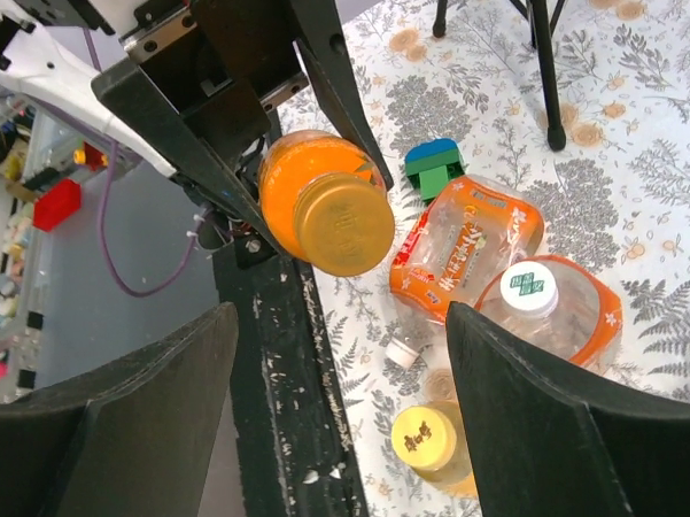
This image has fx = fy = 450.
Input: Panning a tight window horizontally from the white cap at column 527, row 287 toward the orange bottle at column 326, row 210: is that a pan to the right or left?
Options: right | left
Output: left
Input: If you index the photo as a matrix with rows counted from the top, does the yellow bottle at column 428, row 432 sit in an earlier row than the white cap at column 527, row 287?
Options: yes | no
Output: no
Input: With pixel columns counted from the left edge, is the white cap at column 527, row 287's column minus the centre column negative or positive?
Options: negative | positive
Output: positive
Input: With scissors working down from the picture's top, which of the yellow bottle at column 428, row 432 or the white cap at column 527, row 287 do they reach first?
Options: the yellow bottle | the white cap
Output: the white cap
